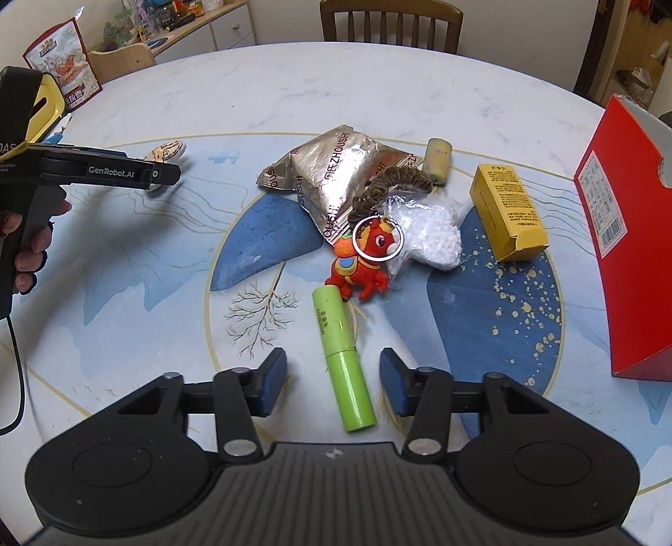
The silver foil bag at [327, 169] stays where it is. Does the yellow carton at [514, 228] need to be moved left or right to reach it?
left
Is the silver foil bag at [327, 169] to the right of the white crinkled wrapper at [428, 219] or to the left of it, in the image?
left
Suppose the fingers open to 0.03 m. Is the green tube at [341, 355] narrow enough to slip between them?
yes
